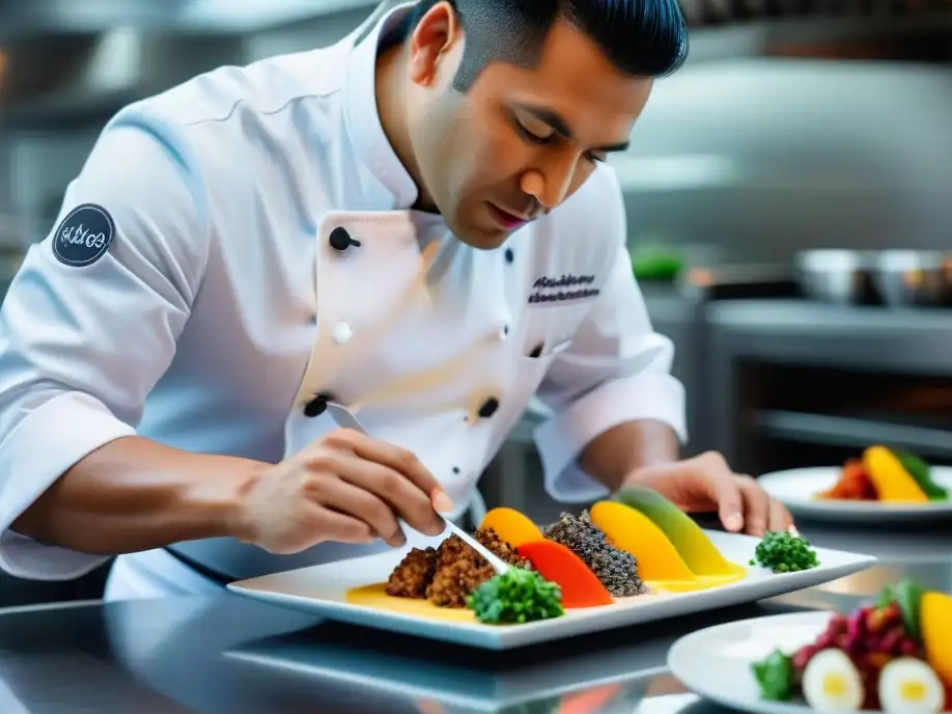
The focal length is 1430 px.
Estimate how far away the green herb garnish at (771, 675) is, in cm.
98.4
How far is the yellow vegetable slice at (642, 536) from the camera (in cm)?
144.8
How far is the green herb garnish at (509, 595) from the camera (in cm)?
121.5
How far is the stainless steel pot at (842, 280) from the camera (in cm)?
405.5
